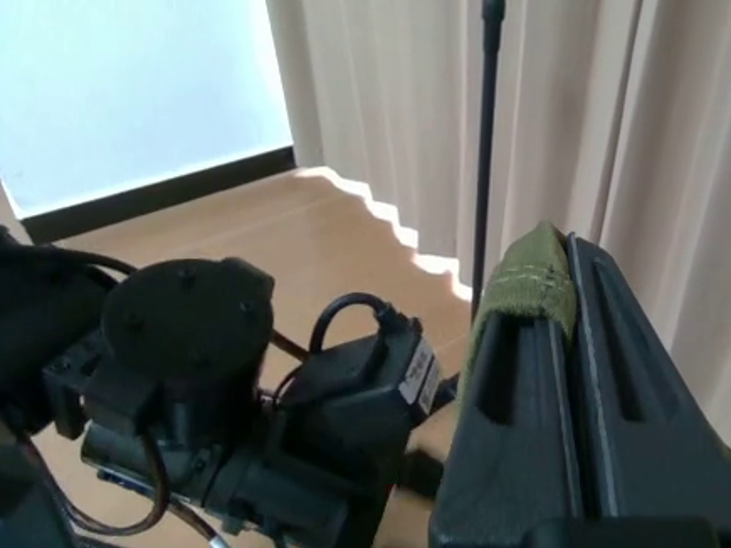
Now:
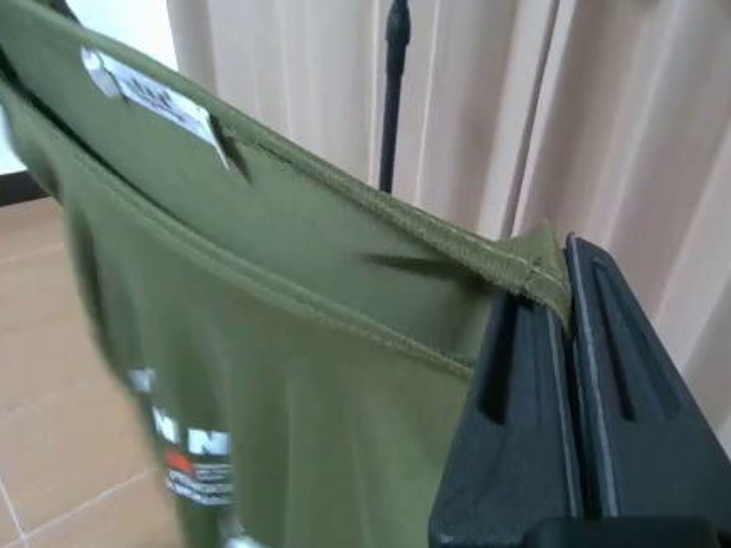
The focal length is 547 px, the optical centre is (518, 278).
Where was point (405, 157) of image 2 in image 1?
[498, 134]
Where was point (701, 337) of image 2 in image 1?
out of view
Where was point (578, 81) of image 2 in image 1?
[675, 36]
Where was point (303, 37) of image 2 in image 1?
[396, 29]
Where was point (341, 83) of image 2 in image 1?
[435, 68]
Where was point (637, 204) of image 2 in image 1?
out of view
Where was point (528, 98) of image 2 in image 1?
[621, 61]
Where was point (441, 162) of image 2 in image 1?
[535, 134]
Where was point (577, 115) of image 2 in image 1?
[674, 70]
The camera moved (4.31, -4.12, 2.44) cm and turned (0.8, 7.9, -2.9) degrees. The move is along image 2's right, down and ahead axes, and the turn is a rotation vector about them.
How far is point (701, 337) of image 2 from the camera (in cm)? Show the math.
Same point in image 1: out of view, so can't triangulate
Depth by eye ≈ 83.0 cm
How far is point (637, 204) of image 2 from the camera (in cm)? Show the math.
Same point in image 1: out of view, so can't triangulate
Depth by eye ≈ 78.2 cm
